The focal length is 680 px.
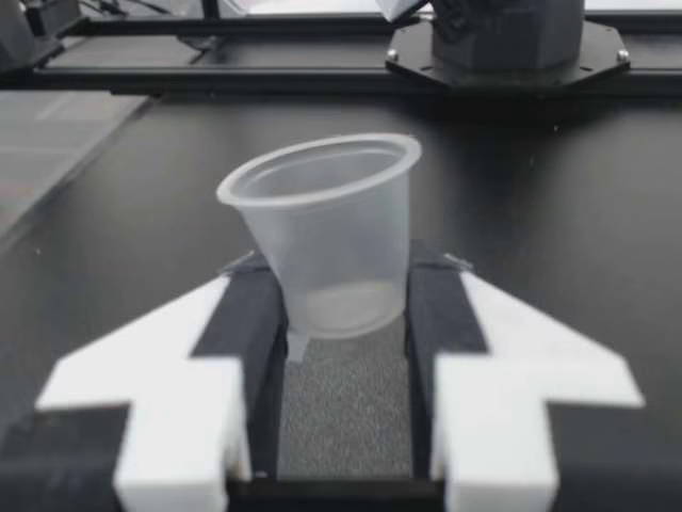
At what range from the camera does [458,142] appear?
1.651 ft

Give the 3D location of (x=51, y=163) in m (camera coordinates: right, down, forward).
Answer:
(-0.957, -0.342, 2.270)

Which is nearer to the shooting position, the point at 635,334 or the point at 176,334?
the point at 176,334

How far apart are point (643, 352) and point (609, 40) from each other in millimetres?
357

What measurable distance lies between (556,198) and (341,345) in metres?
0.185

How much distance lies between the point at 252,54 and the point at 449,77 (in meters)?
0.257

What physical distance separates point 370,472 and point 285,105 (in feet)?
1.305

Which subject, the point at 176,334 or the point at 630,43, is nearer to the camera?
the point at 176,334

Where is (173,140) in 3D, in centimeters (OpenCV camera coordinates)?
(-13.2, -10.1, 54.4)

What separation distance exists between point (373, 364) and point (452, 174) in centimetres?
19.1

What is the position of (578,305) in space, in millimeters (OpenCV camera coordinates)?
(119, 20, 336)

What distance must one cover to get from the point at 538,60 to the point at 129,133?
33.3 centimetres

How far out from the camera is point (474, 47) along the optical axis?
1.728ft

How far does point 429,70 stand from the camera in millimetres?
546

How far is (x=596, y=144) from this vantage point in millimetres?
484

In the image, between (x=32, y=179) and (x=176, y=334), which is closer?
(x=176, y=334)

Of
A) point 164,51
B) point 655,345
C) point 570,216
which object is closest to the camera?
point 655,345

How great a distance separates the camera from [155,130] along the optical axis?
56.2 cm

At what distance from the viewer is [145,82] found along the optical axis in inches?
25.31

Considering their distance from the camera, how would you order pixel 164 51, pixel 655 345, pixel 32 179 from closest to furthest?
1. pixel 655 345
2. pixel 164 51
3. pixel 32 179

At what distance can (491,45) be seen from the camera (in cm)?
52.3

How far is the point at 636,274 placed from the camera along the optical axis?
35.5cm

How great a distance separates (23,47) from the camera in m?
0.683
